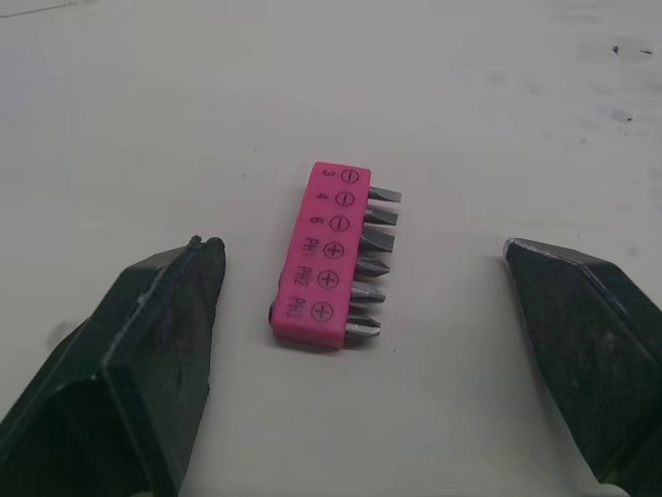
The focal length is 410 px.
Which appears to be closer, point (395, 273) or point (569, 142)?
point (395, 273)

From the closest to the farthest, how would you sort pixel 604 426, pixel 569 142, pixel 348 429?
pixel 604 426 < pixel 348 429 < pixel 569 142

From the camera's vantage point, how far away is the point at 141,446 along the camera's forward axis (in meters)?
0.056

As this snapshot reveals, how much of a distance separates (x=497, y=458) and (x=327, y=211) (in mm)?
65

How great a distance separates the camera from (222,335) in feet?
0.312

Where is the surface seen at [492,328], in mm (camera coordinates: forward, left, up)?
(99, -38, -19)

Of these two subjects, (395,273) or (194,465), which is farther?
(395,273)

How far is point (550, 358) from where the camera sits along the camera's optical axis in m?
0.078

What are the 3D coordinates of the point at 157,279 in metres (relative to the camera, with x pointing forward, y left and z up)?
(0.066, 0.029, -0.005)

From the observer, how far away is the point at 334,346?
9.2cm

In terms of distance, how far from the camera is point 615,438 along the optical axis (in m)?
0.061

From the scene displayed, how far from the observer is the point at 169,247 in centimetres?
10.6

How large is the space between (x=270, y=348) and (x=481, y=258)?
0.195 ft

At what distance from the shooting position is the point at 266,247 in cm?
10.7

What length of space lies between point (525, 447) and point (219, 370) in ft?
0.220

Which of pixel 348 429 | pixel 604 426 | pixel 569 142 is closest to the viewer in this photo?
pixel 604 426

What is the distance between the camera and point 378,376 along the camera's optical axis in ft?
0.302

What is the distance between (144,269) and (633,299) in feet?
0.263

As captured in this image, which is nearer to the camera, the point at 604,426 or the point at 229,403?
the point at 604,426

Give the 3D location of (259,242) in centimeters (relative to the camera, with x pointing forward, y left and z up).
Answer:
(10.8, 2.0, 0.2)

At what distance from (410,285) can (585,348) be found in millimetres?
43

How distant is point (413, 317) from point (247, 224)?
50mm

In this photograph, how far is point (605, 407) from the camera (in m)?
0.063
